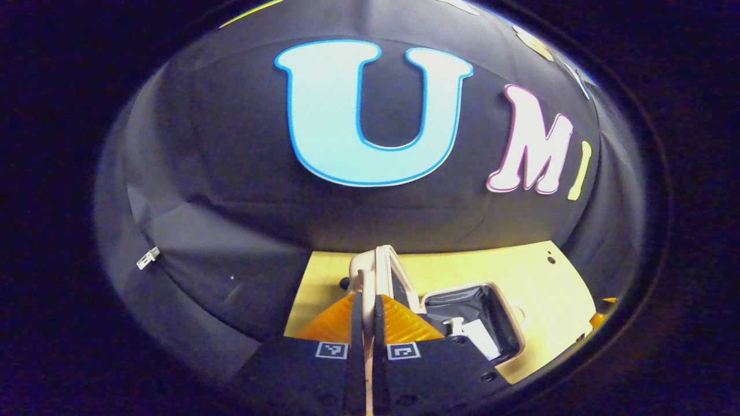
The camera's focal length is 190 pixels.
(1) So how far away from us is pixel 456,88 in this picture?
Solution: 22.4 centimeters
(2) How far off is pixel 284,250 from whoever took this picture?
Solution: 49.5 centimeters
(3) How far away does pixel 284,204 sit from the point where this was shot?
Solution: 36.4 centimeters
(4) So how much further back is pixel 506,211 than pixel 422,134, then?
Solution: 14.8 centimeters
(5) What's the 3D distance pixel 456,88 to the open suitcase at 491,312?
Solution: 61.6 centimeters
